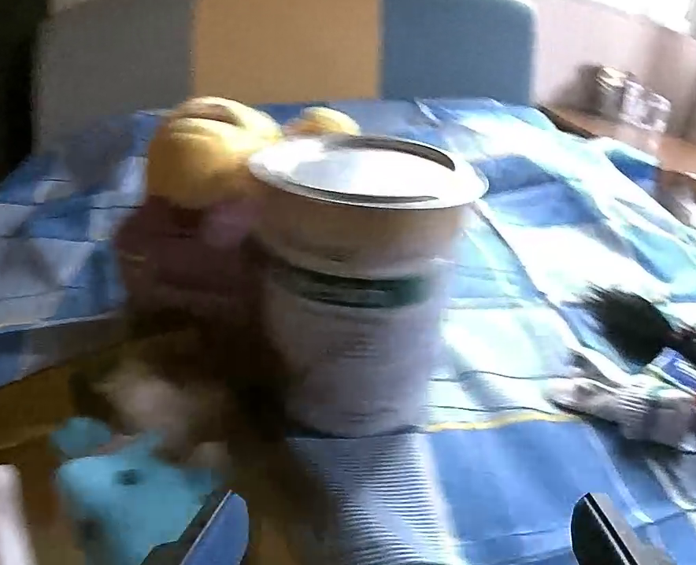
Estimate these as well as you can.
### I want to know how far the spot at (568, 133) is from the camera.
114.0 centimeters

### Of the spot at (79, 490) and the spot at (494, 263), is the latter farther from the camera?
yes

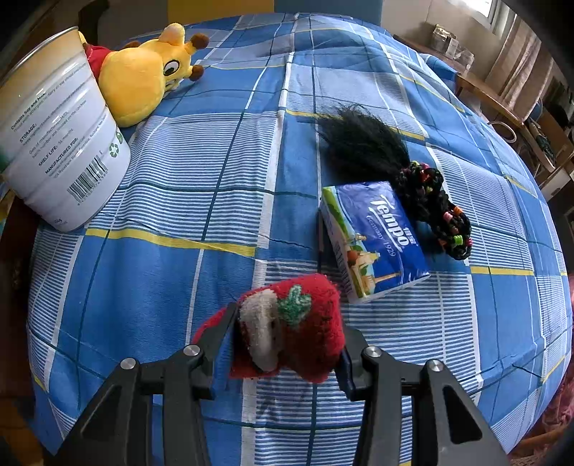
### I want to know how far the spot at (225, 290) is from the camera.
12.9 centimeters

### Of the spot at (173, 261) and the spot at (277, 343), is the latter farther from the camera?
no

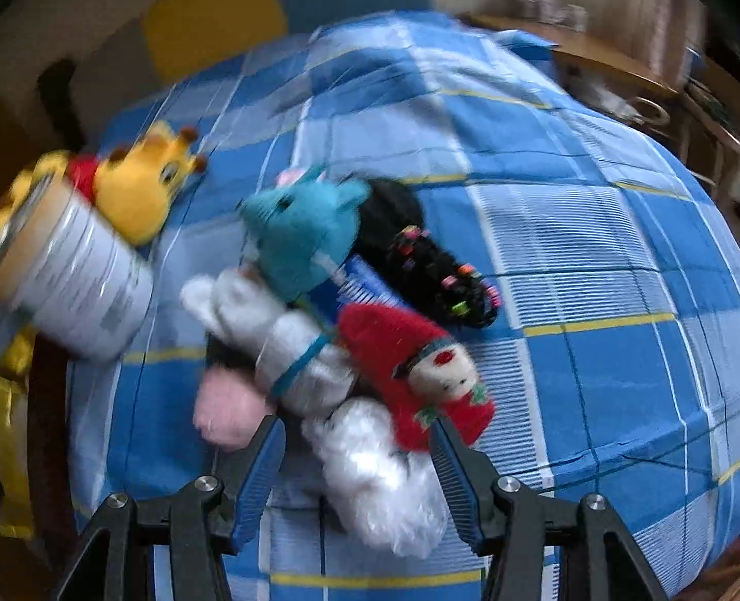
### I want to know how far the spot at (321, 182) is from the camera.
18.7 centimeters

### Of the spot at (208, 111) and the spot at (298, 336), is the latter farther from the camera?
no

